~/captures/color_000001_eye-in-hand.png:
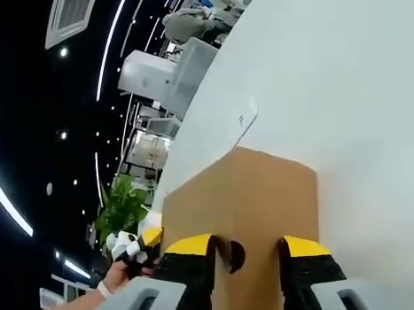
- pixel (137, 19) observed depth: 4.017 meters
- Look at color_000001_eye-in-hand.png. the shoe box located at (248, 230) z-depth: 0.108 meters
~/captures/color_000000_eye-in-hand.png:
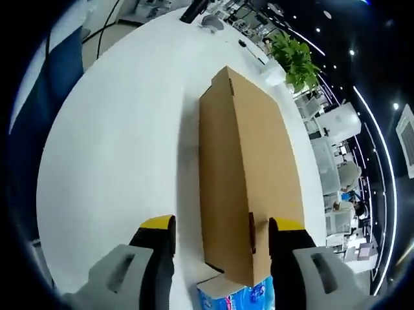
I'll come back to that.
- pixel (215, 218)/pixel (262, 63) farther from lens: pixel (262, 63)
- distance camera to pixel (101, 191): 0.116 meters
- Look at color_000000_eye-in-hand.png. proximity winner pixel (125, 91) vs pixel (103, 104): pixel (103, 104)
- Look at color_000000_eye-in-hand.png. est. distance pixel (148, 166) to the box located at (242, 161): 0.119 meters
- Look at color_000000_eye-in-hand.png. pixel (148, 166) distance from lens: 0.164 meters
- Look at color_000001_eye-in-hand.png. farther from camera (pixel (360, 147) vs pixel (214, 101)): pixel (214, 101)
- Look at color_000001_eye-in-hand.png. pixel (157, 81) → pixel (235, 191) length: 4.851 meters
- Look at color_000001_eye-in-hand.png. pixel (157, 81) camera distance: 4.394 meters
